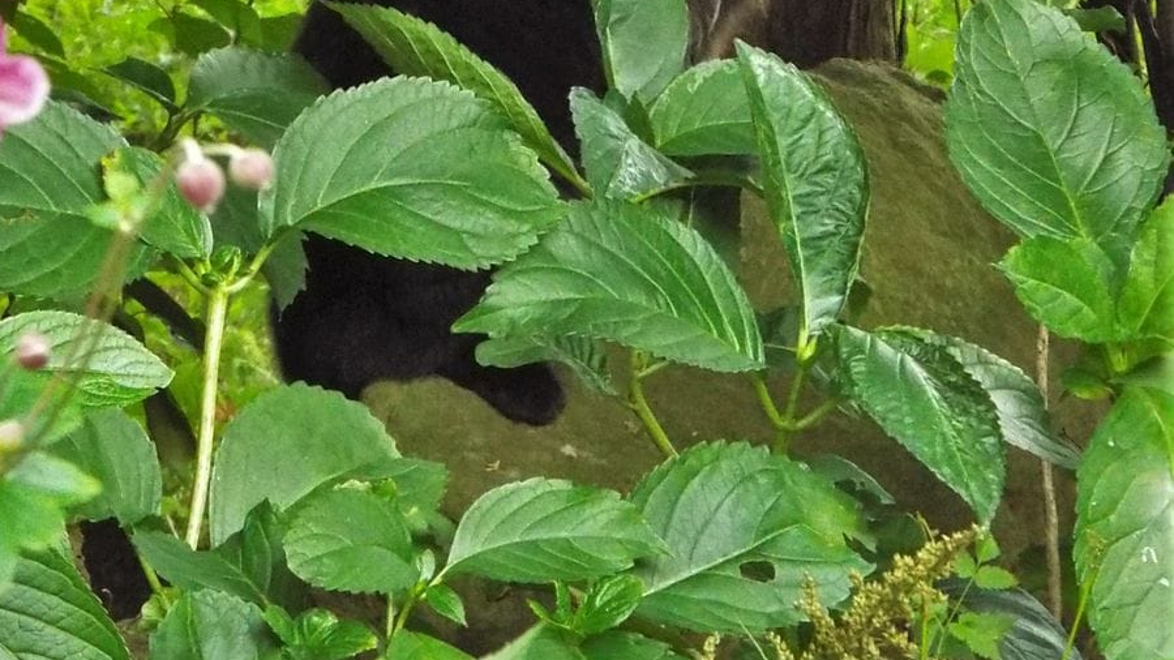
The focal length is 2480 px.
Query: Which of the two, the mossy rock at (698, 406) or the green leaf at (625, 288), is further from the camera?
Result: The mossy rock.
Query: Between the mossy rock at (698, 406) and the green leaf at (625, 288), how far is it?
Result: About 31.7 cm.
